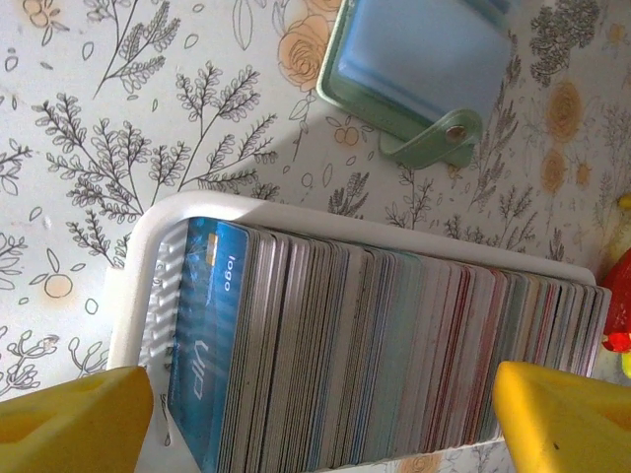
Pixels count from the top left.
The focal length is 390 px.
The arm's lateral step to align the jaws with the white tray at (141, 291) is 5.6cm left.
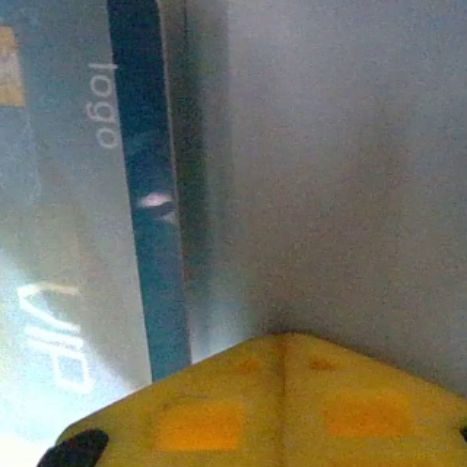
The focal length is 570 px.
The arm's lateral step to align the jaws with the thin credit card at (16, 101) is 3.8cm left.
